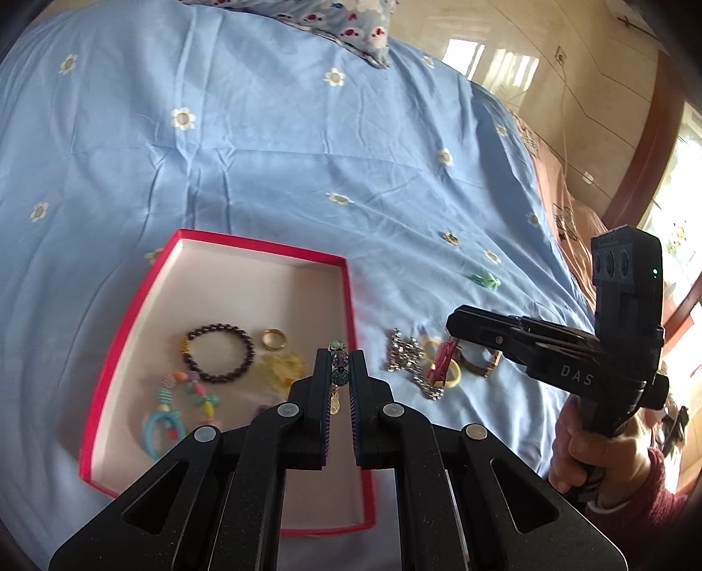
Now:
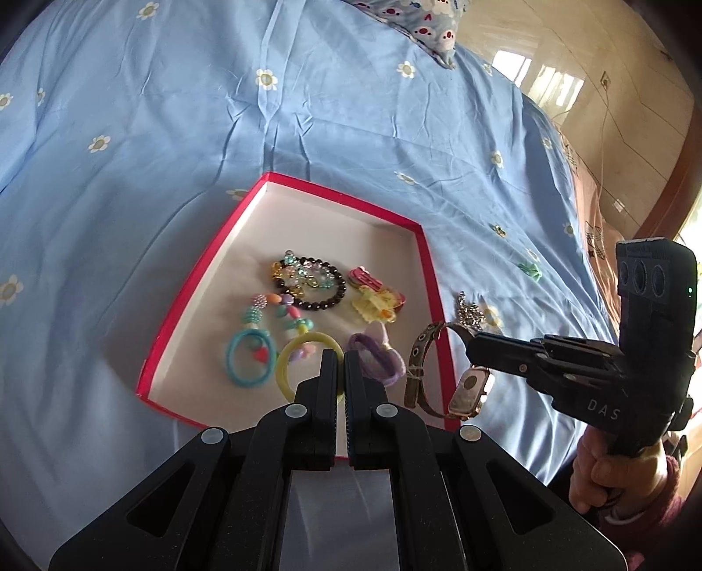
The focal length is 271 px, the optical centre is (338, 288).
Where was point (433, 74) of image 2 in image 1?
[365, 77]
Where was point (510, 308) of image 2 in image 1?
hidden
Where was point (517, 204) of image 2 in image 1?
[472, 202]
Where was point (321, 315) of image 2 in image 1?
[228, 388]
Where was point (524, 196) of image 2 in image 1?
[480, 191]
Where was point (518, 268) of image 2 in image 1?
[470, 281]
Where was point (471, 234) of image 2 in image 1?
[414, 251]
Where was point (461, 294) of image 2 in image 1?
[395, 331]
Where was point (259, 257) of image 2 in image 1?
[171, 330]
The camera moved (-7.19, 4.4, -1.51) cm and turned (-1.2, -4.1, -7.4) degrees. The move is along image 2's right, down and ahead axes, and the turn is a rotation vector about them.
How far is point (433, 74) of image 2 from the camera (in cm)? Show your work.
Same point in image 1: (365, 77)
Lens distortion: too large to triangulate
Depth ≈ 46.9 cm
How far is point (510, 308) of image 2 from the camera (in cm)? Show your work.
Same point in image 1: hidden, so can't triangulate
Depth ≈ 32.7 cm
